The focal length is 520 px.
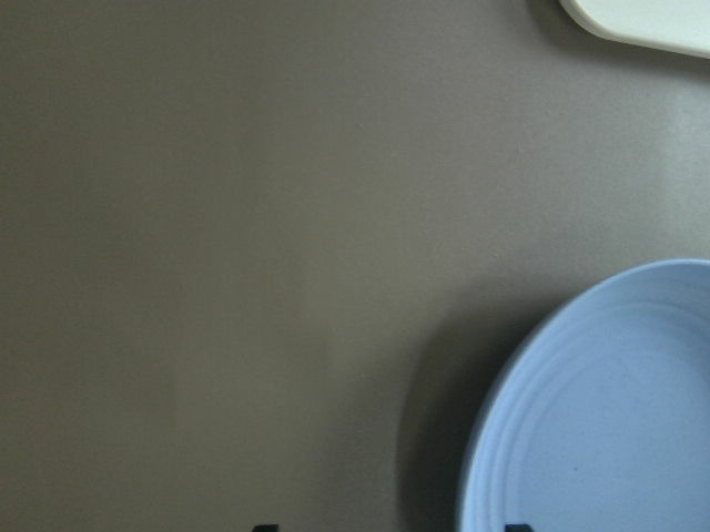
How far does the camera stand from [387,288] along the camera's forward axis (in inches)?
8.72

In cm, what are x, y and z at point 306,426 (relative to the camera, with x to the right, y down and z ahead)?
(-2.0, 6.5, 21.3)

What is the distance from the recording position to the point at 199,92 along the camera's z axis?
19.9 centimetres

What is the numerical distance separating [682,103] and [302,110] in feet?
0.650

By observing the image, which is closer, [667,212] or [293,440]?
[293,440]

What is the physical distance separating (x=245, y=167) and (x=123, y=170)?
4.5 centimetres

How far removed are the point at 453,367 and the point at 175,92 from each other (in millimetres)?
162

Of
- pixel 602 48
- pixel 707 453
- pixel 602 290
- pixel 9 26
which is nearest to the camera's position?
pixel 9 26

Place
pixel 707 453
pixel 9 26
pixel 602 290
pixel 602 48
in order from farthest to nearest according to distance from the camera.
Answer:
pixel 707 453 > pixel 602 48 > pixel 602 290 > pixel 9 26

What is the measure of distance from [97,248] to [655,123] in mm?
264

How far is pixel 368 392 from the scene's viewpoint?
22.0 centimetres

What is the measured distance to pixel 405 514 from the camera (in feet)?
0.743

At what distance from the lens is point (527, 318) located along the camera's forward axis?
241mm

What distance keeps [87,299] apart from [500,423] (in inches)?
6.85

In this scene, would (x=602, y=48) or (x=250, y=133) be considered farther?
(x=602, y=48)

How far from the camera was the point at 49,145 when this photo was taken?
18.5 cm

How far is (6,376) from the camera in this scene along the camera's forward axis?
0.183m

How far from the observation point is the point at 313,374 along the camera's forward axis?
213 mm

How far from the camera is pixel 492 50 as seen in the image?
23.3cm

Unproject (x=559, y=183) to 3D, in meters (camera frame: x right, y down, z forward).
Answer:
(0.096, -0.041, 0.244)

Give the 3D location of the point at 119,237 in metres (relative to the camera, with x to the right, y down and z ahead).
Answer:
(-0.088, -0.012, 0.192)

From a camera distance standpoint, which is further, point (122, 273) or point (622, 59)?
point (622, 59)

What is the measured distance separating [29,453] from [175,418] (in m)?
0.051
